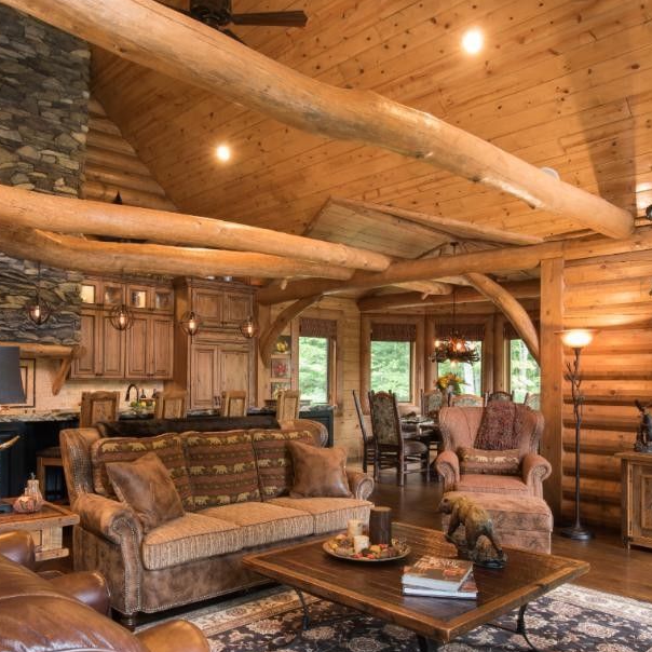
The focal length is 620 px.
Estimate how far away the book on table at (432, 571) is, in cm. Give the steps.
Edges: (404, 569), (471, 577)
Physical span ~ 28.1 cm
Apparent span = sqrt((471 - 404)**2 + (577 - 569)**2) = 67 px
Depth = focal length * physical span / apparent span = 620 * 28.1 / 67 = 260.0 cm
